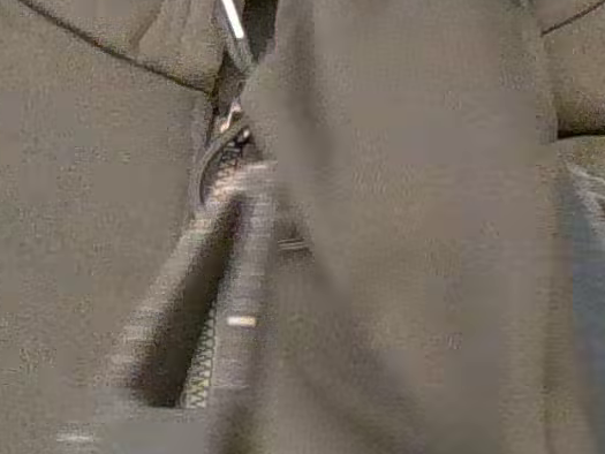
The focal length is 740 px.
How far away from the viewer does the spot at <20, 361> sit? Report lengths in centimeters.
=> 25.2cm
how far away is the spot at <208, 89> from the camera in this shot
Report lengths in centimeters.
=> 26.2cm
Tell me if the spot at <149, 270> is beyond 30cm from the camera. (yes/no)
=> No
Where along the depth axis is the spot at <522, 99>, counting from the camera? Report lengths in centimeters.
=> 19.6cm
